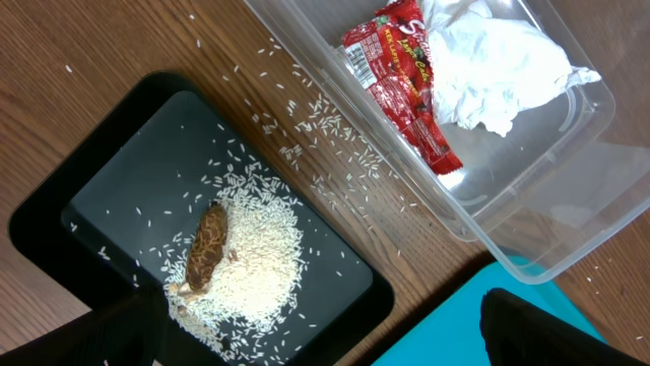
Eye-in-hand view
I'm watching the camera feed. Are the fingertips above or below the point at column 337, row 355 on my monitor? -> The fingertips appear above the point at column 337, row 355 in the photo.
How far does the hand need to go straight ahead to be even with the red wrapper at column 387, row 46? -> Around 19.5 centimetres forward.
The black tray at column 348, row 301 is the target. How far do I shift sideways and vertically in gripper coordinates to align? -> Move 2.2 centimetres right and 17.0 centimetres down.
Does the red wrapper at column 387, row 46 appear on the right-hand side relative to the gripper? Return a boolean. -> true
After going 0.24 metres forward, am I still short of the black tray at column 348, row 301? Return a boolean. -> false
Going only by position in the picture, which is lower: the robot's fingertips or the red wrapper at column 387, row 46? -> The robot's fingertips are lower in the picture.
